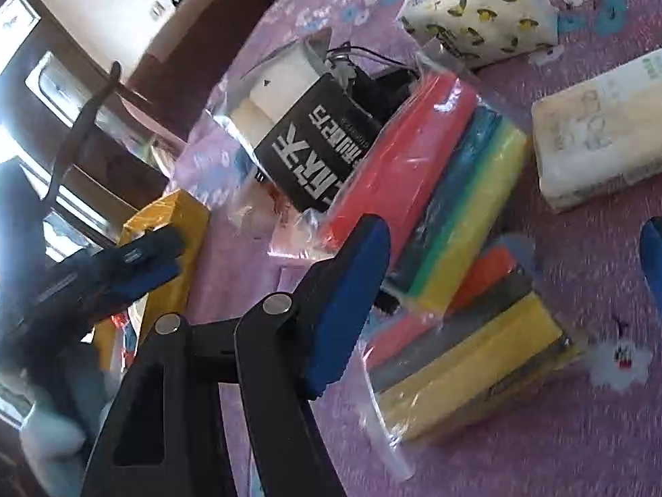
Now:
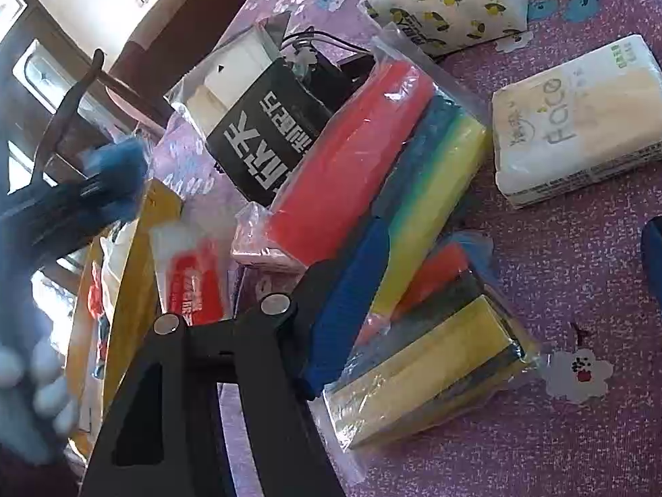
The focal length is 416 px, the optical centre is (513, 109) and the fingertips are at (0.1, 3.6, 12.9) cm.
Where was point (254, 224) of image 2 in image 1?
[313, 230]
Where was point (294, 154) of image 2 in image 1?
[344, 165]
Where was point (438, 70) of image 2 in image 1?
[480, 82]
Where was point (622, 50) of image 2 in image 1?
[653, 62]
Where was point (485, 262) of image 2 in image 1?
[530, 262]
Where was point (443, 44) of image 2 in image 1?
[476, 57]
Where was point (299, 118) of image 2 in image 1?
[349, 130]
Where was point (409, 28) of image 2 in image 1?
[445, 42]
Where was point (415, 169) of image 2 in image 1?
[463, 175]
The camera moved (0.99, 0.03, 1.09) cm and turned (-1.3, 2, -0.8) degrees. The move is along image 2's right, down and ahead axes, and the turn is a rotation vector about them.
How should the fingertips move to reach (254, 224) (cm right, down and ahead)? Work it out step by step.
Same point in image 1: (313, 230)
Lens distortion: too large to triangulate
Estimated depth ≈ 18.0 cm
Right of the camera ≈ -13.6 cm
Down from the camera ≈ 6.0 cm
From the fingertips = (right, down, depth) - fingertips = (-13.6, 6.0, 18.0) - (0.1, 3.6, 12.9) = (-13.7, 2.4, 5.1) cm
Between the fingers? no
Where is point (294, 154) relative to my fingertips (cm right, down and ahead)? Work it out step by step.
Same point in image 1: (344, 165)
Lens distortion: too large to triangulate
Estimated depth ≈ 13.6 cm
Right of the camera ≈ -8.0 cm
Down from the camera ≈ 1.6 cm
From the fingertips = (right, down, depth) - fingertips = (-8.0, 1.6, 13.6) - (0.1, 3.6, 12.9) = (-8.1, -2.0, 0.7) cm
Between the fingers? no
